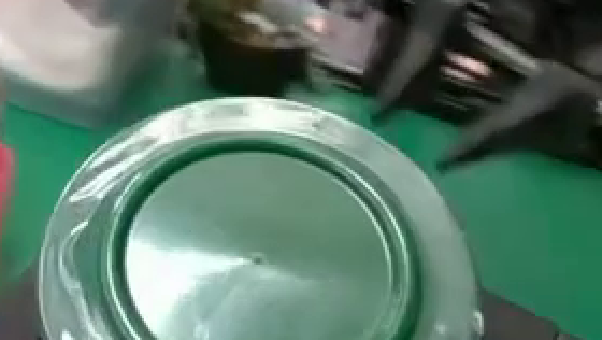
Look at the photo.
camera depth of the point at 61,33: 45 cm
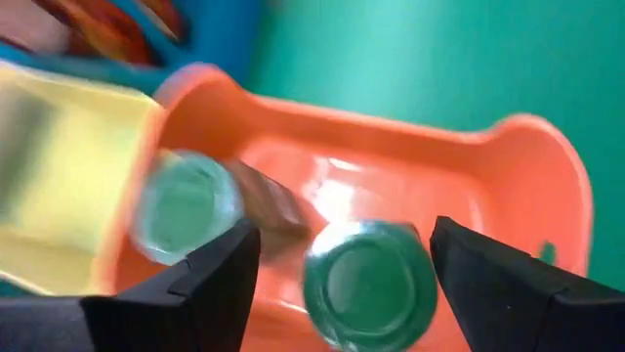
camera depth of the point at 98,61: 21 cm
